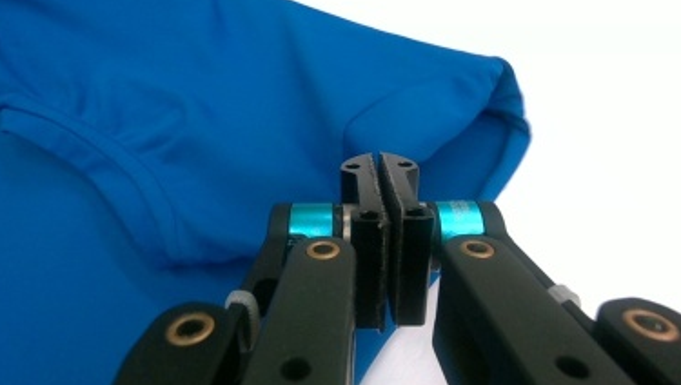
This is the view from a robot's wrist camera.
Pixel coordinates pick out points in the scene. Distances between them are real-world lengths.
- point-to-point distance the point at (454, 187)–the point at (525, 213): 3.3 cm
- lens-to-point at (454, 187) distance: 18.9 cm
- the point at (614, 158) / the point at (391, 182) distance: 15.0 cm
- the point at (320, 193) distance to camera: 17.2 cm
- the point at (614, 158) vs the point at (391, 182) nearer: The point at (391, 182)
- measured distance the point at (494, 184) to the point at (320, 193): 8.1 cm
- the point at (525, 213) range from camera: 18.1 cm
